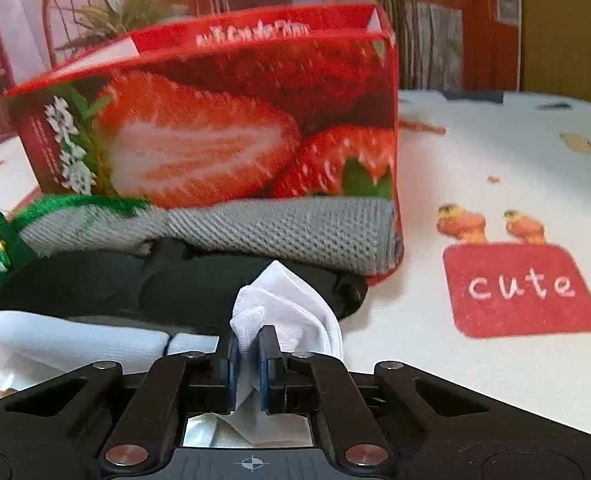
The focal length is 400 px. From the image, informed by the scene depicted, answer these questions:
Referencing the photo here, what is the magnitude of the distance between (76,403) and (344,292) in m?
0.159

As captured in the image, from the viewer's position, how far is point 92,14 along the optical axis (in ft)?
2.042

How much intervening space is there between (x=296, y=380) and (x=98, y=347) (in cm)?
9.6

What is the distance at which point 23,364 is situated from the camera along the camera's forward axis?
17.4cm

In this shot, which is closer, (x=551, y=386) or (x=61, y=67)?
(x=551, y=386)

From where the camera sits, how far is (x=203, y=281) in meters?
0.213

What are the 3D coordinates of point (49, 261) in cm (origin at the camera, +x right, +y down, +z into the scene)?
(-16.2, 1.4, 23.5)

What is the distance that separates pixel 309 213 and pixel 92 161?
180 mm

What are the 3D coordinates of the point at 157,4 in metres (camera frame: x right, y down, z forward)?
(-0.235, -0.423, 0.608)

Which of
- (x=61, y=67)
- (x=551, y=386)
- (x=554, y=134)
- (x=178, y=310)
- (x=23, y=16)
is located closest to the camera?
(x=551, y=386)

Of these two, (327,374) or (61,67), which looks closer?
(327,374)

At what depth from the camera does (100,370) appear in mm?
81

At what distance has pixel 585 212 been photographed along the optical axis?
0.258 meters

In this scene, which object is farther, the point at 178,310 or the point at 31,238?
the point at 31,238

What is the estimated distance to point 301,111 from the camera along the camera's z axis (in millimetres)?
235

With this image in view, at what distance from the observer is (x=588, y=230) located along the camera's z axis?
9.49 inches

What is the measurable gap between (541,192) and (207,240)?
0.853ft

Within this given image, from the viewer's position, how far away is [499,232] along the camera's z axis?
24.9 centimetres

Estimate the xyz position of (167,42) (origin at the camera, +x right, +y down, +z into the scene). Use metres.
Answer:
(-0.147, -0.238, 0.429)

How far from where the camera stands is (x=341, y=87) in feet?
0.727

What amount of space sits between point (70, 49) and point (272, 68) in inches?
27.30

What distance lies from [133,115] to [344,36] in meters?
0.150

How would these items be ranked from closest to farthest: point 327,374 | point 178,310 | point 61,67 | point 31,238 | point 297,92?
point 327,374, point 178,310, point 297,92, point 31,238, point 61,67
